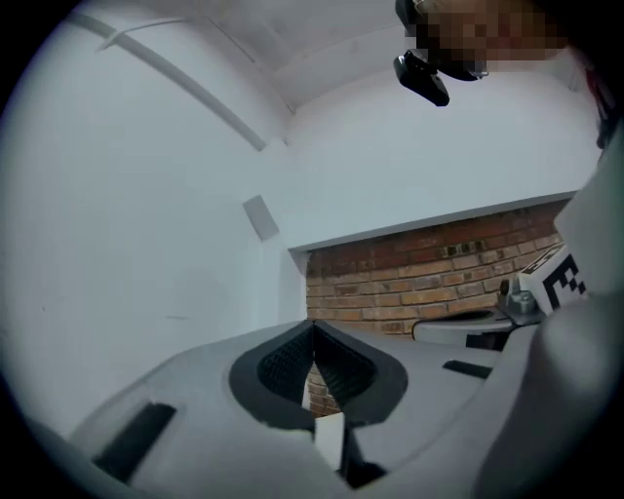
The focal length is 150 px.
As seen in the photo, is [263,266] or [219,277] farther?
[263,266]

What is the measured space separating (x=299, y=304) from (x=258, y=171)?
858 millimetres

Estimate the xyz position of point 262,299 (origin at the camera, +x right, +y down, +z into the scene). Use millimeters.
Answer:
(-242, 255, 680)

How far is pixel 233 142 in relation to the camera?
70.6cm

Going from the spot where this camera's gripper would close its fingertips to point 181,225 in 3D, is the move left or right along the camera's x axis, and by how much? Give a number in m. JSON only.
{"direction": "left", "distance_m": 0.508}

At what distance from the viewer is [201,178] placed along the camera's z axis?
0.535 meters

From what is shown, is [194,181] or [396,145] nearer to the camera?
[194,181]

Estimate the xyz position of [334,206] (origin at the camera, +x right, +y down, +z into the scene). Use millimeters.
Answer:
(110, -202, 686)

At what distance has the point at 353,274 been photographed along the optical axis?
2.295 ft

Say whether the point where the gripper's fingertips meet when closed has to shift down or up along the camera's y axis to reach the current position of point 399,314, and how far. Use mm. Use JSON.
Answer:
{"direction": "down", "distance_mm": 228}

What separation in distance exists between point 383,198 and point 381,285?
382 mm

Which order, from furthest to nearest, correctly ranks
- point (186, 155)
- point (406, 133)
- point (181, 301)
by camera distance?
point (406, 133) > point (186, 155) > point (181, 301)

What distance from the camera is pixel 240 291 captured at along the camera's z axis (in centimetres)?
62.8

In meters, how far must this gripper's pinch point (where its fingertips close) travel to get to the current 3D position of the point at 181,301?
0.576

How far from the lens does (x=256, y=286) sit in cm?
71.6

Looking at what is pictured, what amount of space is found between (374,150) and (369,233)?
18.38 inches

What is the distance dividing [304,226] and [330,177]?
306 mm

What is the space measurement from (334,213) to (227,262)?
0.541 m

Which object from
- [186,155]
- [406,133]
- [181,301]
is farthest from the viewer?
[406,133]

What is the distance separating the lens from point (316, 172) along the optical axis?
81.8cm

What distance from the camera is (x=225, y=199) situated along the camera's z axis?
0.643m

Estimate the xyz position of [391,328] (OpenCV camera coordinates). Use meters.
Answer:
(0.339, 0.346, 0.535)

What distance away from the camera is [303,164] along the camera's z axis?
909 millimetres

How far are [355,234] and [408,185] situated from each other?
1.019 feet

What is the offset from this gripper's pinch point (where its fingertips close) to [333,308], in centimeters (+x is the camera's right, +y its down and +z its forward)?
(10.2, 25.0, 58.9)

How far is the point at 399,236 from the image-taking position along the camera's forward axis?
2.066ft

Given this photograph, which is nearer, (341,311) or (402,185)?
(402,185)
